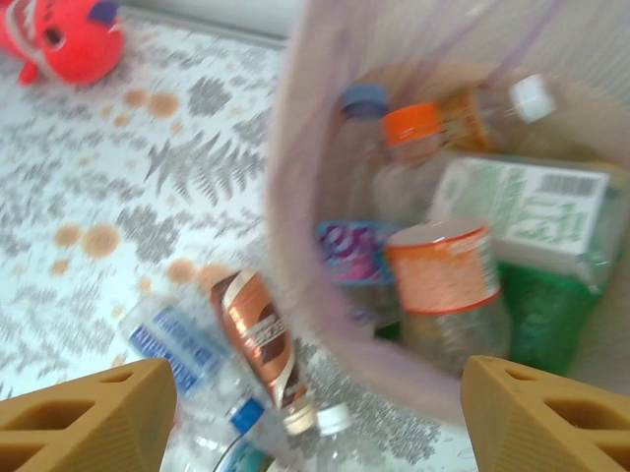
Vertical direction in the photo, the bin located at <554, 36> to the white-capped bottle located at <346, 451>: down.
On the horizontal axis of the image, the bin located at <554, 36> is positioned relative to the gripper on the right.
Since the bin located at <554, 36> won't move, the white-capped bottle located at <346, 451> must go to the right in the image to meet it.
